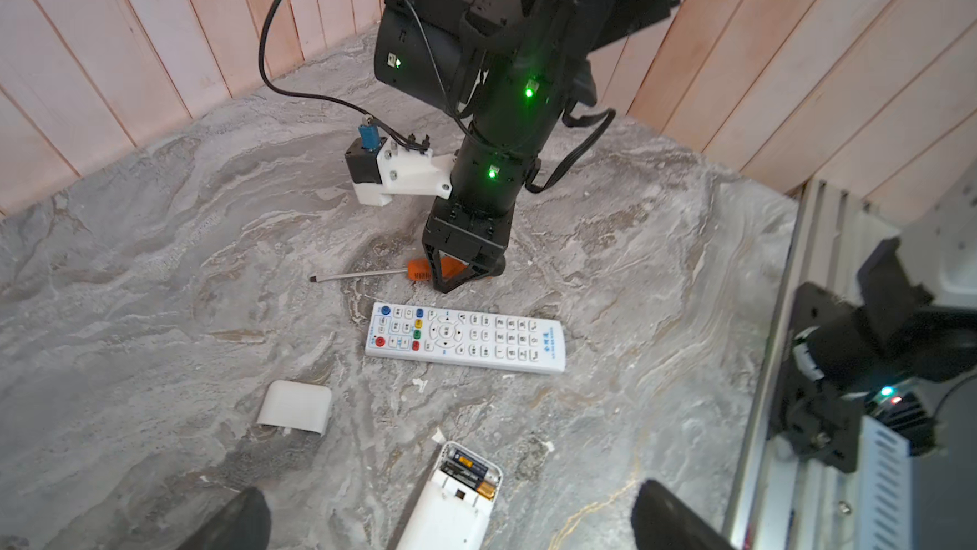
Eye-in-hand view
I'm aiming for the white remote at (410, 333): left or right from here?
left
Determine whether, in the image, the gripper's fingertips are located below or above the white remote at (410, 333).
below
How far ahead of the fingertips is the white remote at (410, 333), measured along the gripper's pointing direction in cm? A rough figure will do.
23 cm
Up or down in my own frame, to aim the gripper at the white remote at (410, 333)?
down
